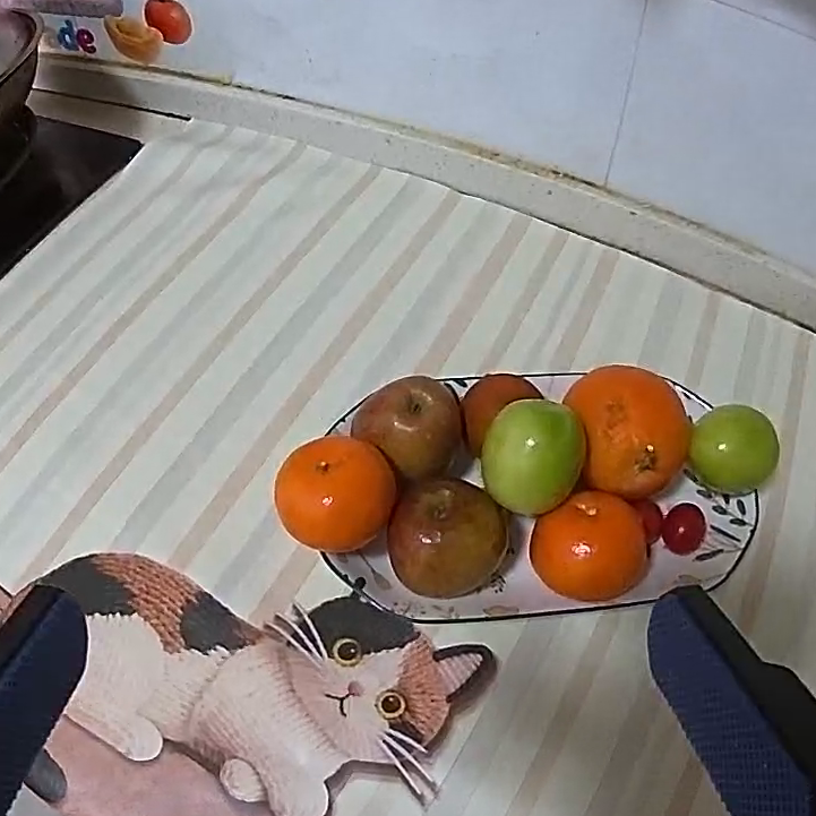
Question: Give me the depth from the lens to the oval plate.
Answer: 37.6 centimetres

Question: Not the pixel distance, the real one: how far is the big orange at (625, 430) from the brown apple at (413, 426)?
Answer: 11.5 centimetres

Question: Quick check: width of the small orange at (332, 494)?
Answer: 6.3 centimetres

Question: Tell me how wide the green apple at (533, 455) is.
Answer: 5.5 centimetres

